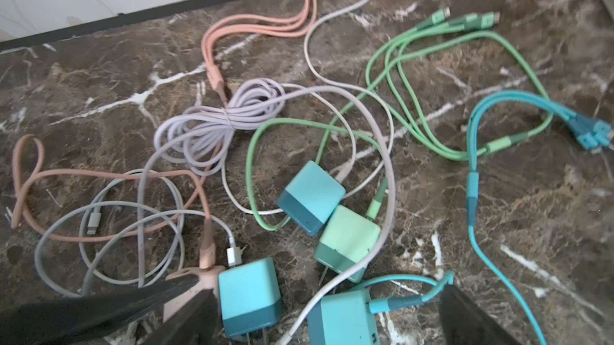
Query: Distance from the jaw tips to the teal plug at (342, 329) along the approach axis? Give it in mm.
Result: 38 millimetres
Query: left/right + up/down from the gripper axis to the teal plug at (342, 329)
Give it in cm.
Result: right 1.1 centimetres, then down 8.4 centimetres
